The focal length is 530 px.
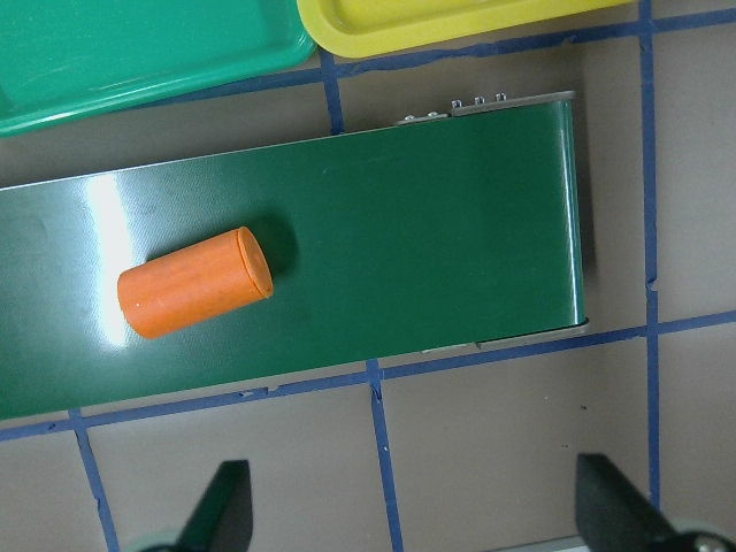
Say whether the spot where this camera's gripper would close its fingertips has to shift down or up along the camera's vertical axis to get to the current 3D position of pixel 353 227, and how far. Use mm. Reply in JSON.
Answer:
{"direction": "up", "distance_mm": 89}

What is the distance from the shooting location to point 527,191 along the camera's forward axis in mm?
343

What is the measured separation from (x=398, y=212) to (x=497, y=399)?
20.5 centimetres

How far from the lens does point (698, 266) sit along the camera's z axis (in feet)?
1.436

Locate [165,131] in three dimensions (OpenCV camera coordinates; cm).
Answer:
(-14.9, -10.5, 38.8)

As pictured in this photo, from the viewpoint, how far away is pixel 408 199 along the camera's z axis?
1.115ft

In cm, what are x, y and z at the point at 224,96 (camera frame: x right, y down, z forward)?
(-10.5, -12.9, 38.4)

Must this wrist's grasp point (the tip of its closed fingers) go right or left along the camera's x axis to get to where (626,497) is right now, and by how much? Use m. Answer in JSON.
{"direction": "right", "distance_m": 0.045}

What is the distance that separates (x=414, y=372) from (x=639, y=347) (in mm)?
192

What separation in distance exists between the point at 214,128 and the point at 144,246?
0.106m

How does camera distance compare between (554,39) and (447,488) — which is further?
(447,488)

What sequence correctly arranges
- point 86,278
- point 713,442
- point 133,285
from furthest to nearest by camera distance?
point 713,442, point 86,278, point 133,285

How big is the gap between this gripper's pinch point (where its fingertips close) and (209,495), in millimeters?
61

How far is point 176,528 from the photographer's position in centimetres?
46.4

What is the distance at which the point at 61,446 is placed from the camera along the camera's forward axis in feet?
1.438

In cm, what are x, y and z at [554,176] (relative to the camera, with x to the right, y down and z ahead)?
(11.8, -6.4, 34.1)

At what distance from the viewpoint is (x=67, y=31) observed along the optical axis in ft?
1.197

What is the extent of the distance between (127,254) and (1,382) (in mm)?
124

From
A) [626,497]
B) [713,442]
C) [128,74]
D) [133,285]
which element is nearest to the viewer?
[626,497]

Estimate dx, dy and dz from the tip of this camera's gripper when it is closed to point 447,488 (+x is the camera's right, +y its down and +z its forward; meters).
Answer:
(0.057, 0.129, 0.312)

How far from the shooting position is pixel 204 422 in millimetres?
441

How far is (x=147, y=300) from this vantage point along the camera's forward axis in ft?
1.057

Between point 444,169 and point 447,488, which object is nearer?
point 444,169

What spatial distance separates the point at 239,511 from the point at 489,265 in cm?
25.4

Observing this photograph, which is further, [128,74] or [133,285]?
[128,74]

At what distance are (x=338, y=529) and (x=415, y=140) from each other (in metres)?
0.346

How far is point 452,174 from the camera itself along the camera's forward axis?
1.107ft
